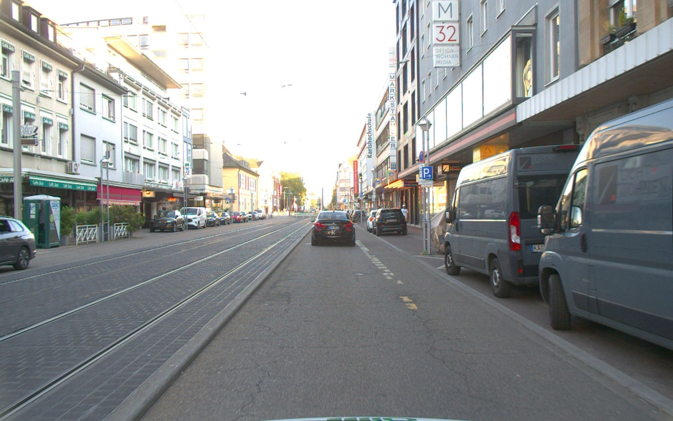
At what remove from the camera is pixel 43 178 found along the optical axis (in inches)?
1150

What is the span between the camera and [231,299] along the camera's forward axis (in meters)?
9.22

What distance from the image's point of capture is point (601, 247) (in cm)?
609

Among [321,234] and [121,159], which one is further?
[121,159]

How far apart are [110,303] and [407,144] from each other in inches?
1585

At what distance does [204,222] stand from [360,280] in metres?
44.3

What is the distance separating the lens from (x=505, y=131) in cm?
1646

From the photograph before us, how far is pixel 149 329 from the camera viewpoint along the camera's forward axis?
6949mm

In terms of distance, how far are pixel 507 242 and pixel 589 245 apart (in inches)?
122

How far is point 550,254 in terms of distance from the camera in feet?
24.4

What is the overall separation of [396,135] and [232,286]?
46160 mm

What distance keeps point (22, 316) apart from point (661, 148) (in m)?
8.25

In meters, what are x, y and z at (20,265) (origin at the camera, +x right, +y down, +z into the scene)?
(-9.02, 1.56, 15.88)

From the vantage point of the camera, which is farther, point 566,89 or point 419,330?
point 566,89

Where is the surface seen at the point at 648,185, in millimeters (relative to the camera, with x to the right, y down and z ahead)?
(2787, -187, 5154)

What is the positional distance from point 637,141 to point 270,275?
883cm

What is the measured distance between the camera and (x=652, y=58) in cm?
890

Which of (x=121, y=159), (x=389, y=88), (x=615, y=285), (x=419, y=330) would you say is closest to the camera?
(x=615, y=285)

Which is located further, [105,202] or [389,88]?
[389,88]

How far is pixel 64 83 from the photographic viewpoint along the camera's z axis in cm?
3501

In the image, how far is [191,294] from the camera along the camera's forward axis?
9.87 metres

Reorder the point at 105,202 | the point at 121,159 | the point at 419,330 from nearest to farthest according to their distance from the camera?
the point at 419,330, the point at 105,202, the point at 121,159

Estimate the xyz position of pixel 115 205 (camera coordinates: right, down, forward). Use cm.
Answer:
(-1562, -13, 3906)
